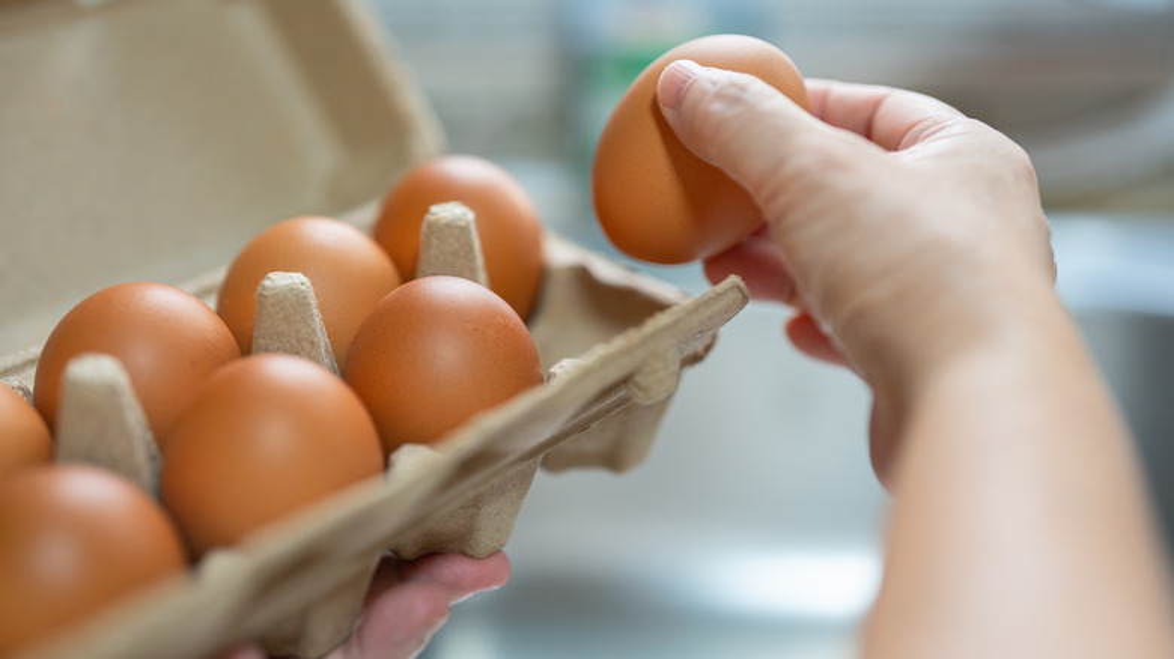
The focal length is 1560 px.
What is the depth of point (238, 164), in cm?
41.1
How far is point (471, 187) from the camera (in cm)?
37.7
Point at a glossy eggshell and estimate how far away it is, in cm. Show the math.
Location: (667, 170)
Edge pixels: (631, 255), (739, 35)
Apparent size = sqrt((739 - 631)^2 + (255 - 35)^2) = 245 px
Actual size ≈ 5.4 cm
Depth = focal length * actual size / apparent size = 1560 * 5.4 / 245 = 34.4 cm
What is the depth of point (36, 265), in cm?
37.3
